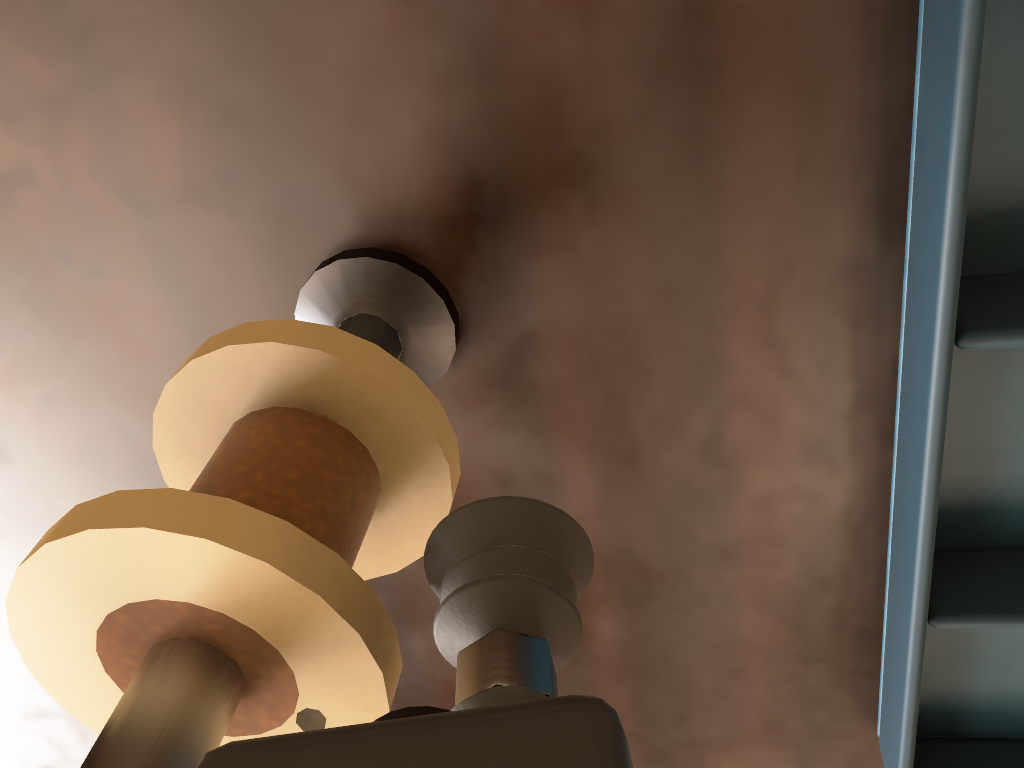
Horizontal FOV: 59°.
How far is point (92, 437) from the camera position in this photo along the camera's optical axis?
0.859 feet

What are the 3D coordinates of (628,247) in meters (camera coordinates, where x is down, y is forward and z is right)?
(-0.030, 0.203, 0.026)

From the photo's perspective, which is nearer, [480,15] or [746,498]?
[480,15]

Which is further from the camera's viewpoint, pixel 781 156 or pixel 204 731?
pixel 781 156

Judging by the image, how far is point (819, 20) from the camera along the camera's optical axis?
0.561 feet

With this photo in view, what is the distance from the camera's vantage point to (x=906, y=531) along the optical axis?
0.695 ft

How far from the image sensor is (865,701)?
0.276 metres

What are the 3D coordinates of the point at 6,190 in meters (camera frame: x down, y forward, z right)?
(-0.046, 0.219, -0.121)

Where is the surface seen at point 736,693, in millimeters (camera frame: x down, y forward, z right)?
(96, 283, 70)

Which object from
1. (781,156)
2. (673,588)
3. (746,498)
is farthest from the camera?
(673,588)

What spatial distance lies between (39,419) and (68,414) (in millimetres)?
10

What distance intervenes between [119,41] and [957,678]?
27.1 centimetres

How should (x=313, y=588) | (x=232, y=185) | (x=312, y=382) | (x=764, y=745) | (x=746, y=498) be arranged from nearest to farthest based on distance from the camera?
(x=313, y=588), (x=312, y=382), (x=232, y=185), (x=746, y=498), (x=764, y=745)

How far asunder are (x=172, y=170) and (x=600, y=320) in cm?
10.5

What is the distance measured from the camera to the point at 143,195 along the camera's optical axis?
0.702 feet

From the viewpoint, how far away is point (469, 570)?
0.403 ft

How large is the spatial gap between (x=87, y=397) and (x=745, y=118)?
0.616 ft

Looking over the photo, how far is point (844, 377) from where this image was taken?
21.4 cm

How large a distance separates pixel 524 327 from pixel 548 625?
110 millimetres

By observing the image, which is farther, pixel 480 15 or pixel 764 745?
pixel 764 745

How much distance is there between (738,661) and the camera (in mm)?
275

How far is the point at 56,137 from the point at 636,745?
0.249 m

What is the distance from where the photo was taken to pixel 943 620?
0.215 metres
